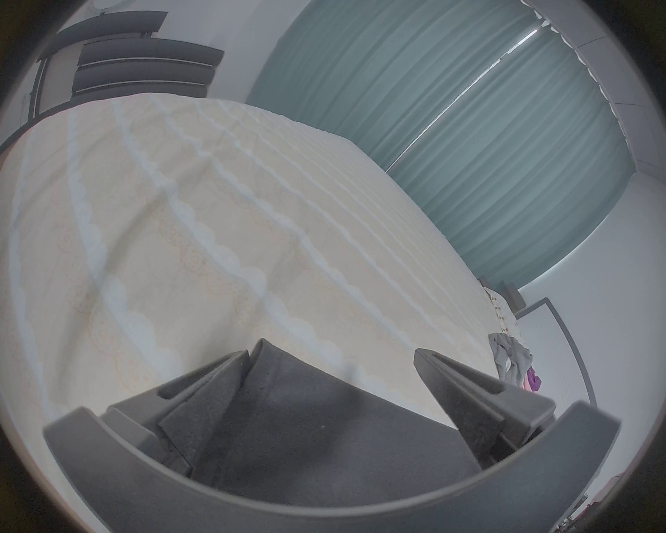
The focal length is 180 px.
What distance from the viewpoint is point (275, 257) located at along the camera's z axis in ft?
0.51

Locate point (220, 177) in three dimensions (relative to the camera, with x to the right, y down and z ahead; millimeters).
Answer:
(-122, -97, 165)

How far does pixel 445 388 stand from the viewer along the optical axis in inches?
2.39

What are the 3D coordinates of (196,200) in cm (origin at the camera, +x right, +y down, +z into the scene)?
(-12.2, -5.9, 13.2)

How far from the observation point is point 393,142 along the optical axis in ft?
3.85

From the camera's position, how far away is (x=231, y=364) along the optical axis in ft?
0.24

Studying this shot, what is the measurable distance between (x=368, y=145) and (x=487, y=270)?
5.029ft

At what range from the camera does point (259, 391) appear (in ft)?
0.28

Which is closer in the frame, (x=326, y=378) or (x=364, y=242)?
(x=326, y=378)

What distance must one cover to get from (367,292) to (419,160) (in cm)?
141.8

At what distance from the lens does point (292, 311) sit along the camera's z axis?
0.14 metres

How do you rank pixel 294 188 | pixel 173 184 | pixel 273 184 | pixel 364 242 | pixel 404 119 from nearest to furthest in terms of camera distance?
pixel 173 184, pixel 273 184, pixel 294 188, pixel 364 242, pixel 404 119

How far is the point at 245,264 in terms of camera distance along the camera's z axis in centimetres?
13.2

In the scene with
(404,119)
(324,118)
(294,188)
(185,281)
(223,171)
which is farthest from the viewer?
(324,118)

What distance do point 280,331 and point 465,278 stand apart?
0.93 metres

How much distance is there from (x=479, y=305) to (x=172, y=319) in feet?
3.17

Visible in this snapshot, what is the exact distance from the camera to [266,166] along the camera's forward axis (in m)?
0.23

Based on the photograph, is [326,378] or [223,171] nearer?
[326,378]

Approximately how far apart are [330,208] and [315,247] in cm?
10.3

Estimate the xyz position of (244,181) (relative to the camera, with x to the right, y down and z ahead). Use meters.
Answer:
(-0.103, -0.099, 0.185)

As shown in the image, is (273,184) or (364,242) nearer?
(273,184)

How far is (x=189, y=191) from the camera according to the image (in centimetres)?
13.2

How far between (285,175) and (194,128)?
161 millimetres
